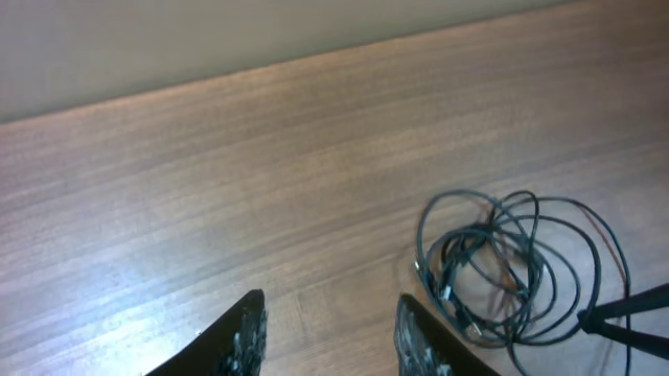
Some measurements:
Give me the range from the camera to point (341, 83). In mm, please. Use a full sentence. The distance from the camera to point (341, 83) comes out to 434 mm.
distance point (414, 104) and point (272, 136)
In mm, please. Use a full sentence. A straight line from point (414, 104) to point (272, 136) would be 182 mm long.
Looking at this photo, what's the depth of point (414, 104)? In mm, please. Use a full sentence. The estimated depth of point (414, 104) from the camera is 428 mm.
Where along the depth axis is point (510, 245), counting from the camera? In mm, please. Use a full sentence. From the look of it, point (510, 245) is 371 mm from the camera.
Can you tell if point (374, 99) is more than 620 mm away from the camera? no
Pick the farther one: point (480, 134) or point (341, 254). Use a full sentence. Comparing point (480, 134) with point (341, 254), the object at greater depth is point (480, 134).
I want to know how far point (272, 136) is from the camera. In mm, please. Tell me briefly. From the lens, point (272, 136) is about 402 mm away.
